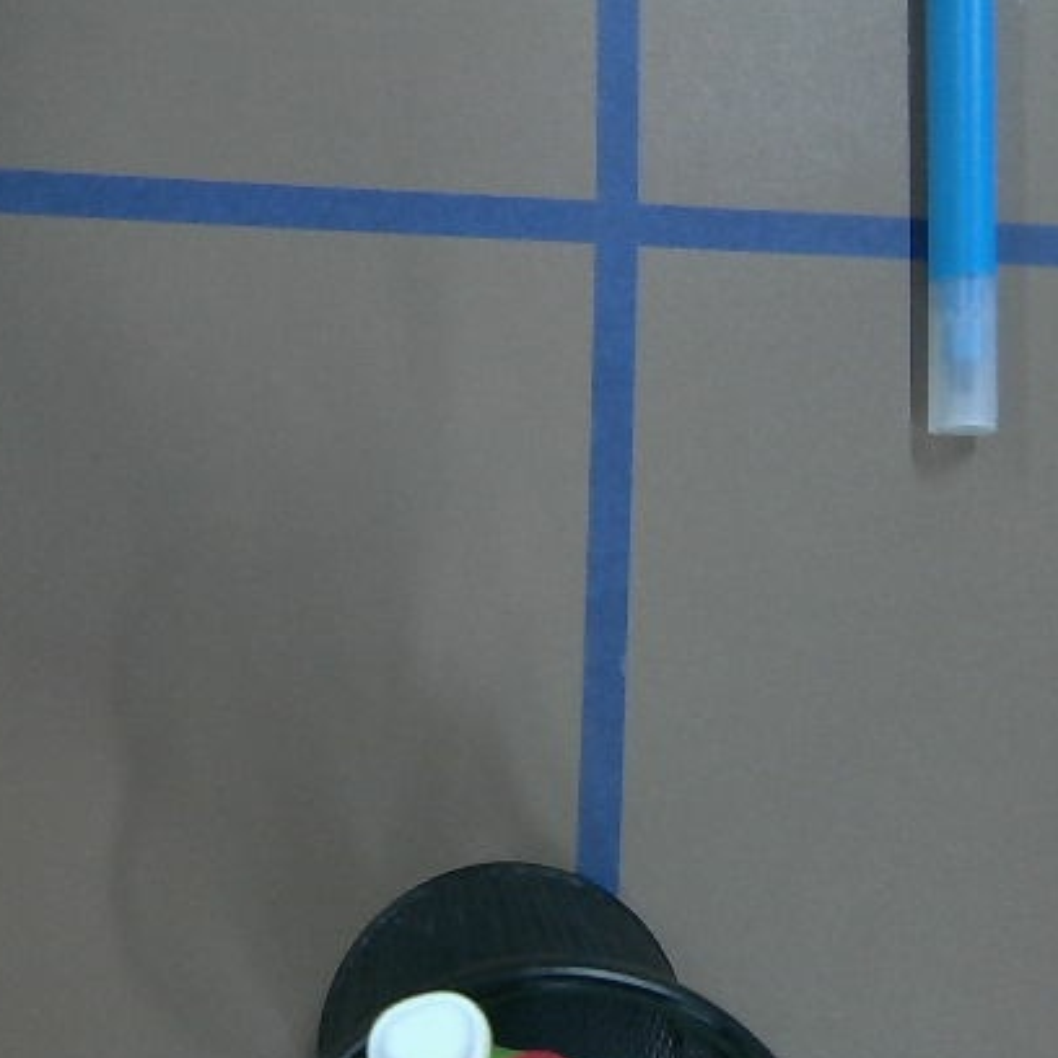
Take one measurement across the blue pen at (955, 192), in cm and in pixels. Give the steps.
Physical size ≈ 1.4 cm
Opposite edges: (930, 193), (995, 192)
Size in pixels = √((995 − 930)² + (193 − 192)²) = 65 px
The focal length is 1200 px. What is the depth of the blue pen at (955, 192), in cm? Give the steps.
Depth = focal length × physical size ÷ size in pixels = 1200 × 1.4 ÷ 65 = 25.8 cm
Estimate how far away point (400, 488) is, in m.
0.275
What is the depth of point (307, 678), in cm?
27.2
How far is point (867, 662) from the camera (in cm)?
28.2
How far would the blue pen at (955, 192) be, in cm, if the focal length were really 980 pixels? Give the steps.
Depth = focal length × physical size ÷ size in pixels = 980 × 1.4 ÷ 65 = 21.1 cm
